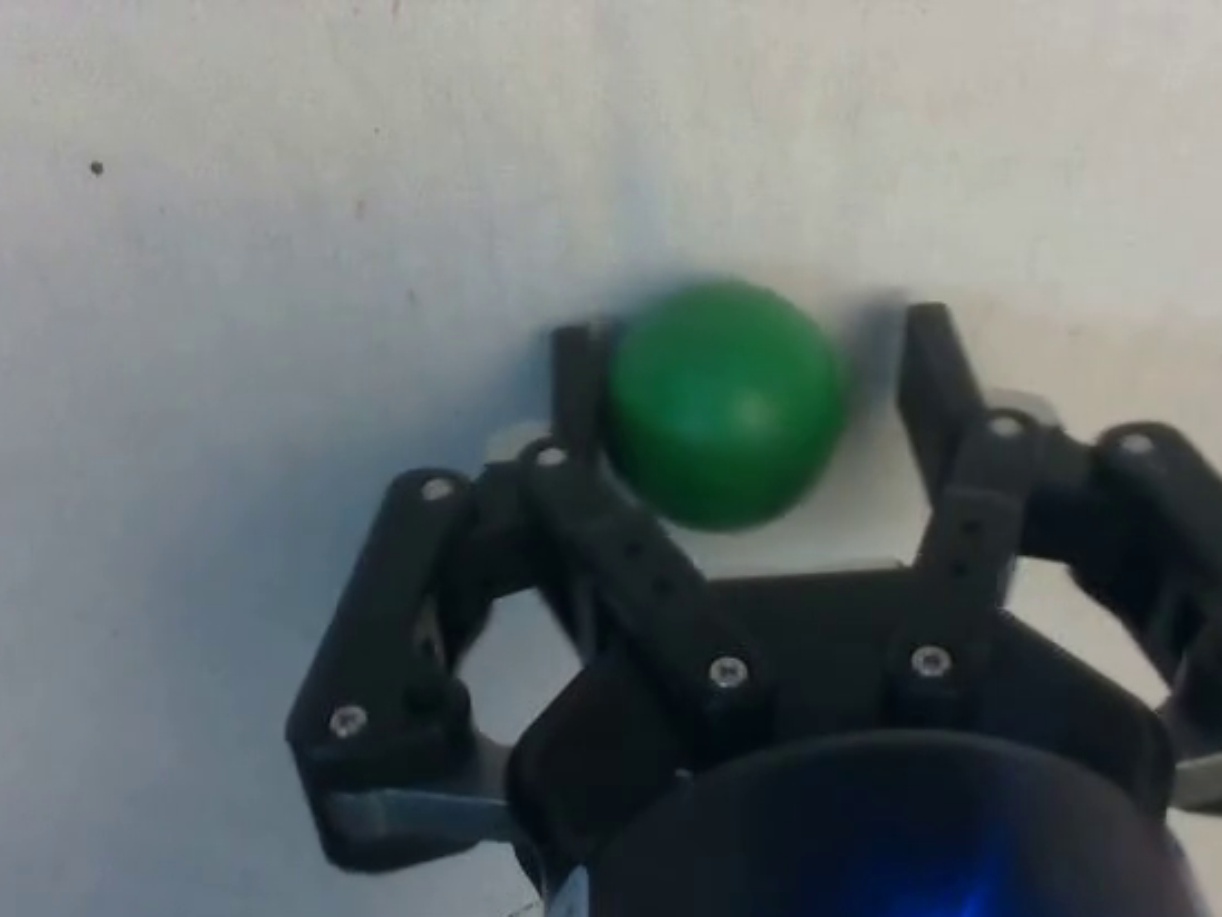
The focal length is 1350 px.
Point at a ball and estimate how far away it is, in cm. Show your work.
Position in the image: (728, 402)
Opposite edges: (725, 282), (725, 529)
Size in pixels = 529 - 282 = 247 px
Physical size ~ 4.4 cm
Distance from the camera = focal length * physical size / size in pixels = 1350 * 4.4 / 247 = 24.0 cm
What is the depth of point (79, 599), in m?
0.286
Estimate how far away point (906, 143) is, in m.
0.236
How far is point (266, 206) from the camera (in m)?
0.234
